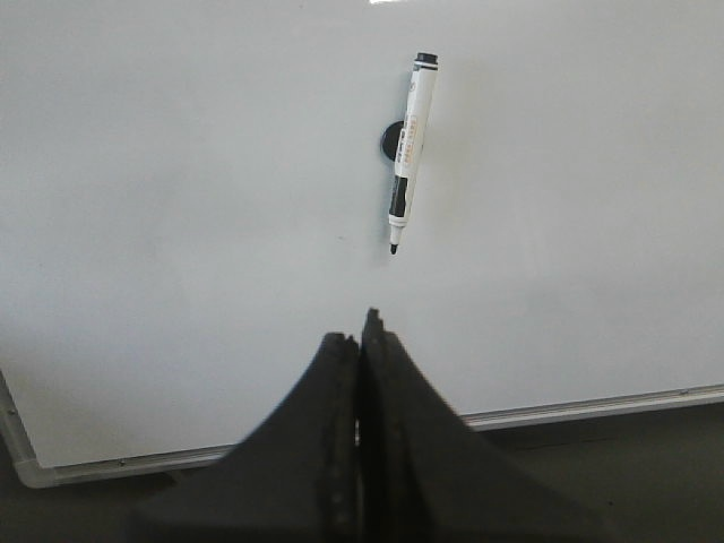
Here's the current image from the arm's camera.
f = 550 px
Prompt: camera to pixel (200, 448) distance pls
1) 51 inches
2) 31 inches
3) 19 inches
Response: 3

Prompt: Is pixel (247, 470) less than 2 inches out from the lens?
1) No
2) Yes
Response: 1

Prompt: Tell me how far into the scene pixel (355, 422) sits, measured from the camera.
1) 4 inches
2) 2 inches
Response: 1

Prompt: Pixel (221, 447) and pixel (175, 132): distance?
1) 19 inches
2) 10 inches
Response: 2

